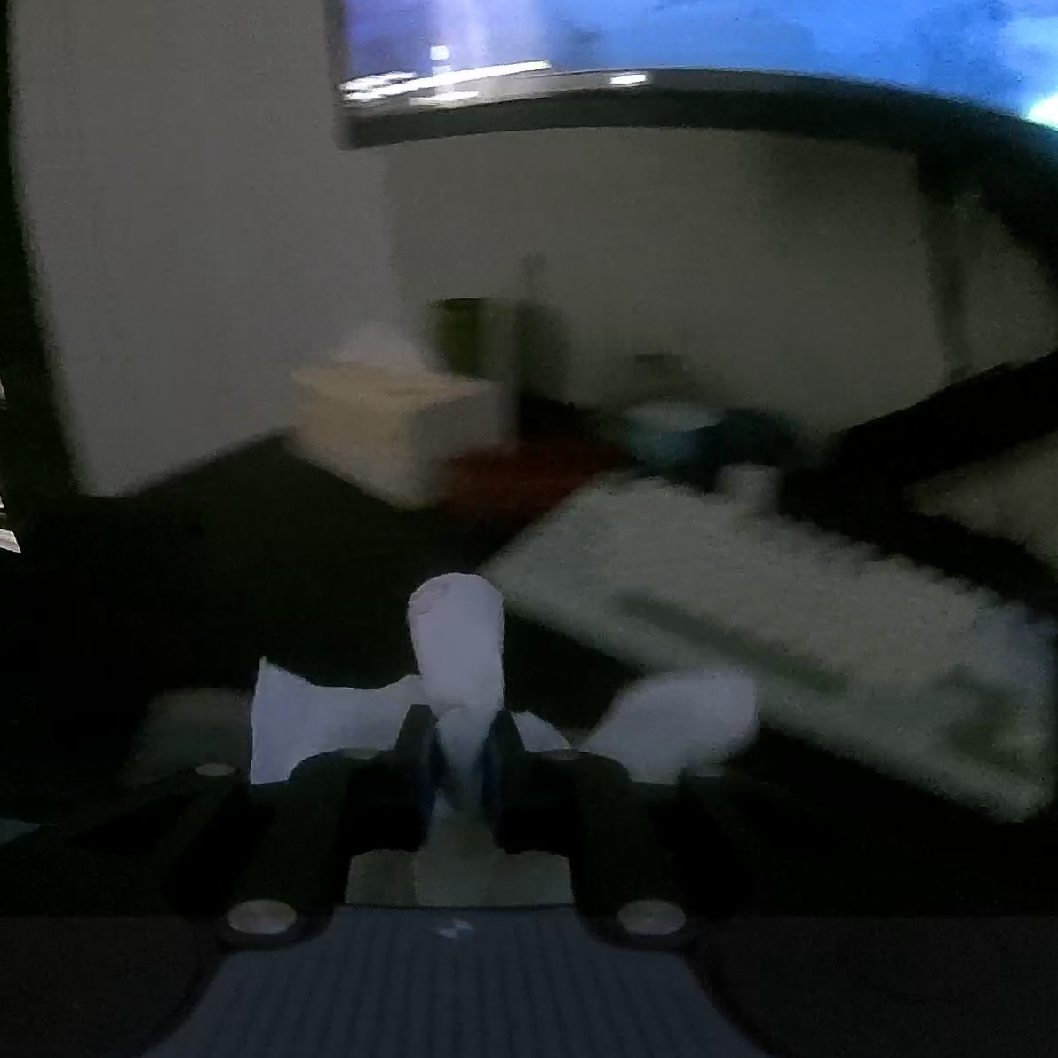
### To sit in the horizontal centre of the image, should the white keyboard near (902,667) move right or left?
Left.

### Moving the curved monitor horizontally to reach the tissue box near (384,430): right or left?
Left.

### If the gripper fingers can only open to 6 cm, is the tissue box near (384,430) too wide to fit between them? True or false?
True.

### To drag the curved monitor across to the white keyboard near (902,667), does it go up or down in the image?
Down.

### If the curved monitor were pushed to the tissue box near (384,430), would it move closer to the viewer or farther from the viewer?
Farther.

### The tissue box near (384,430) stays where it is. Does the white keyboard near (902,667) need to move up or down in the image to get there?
Up.

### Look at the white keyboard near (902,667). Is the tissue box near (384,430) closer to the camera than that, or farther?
Farther.

